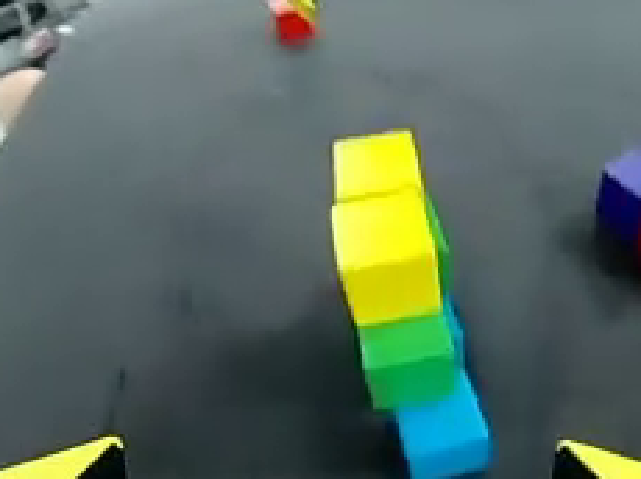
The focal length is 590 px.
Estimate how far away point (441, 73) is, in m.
0.411
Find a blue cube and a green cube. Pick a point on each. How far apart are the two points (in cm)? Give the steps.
Blue cube: pixel (441, 433), depth ≈ 19.6 cm
Green cube: pixel (405, 355), depth ≈ 18.9 cm
Gap in the image plane ≈ 3.4 cm
Depth gap = 19.6 - 18.9 = 0.7 cm
Straight-line distance = √(gap in the image plane² + depth gap²) = √(3.4² + 0.7²) = 3.5 cm
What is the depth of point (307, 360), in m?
0.264
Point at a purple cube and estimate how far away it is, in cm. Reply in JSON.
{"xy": [634, 179], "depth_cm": 26.2}
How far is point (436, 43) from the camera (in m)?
0.442
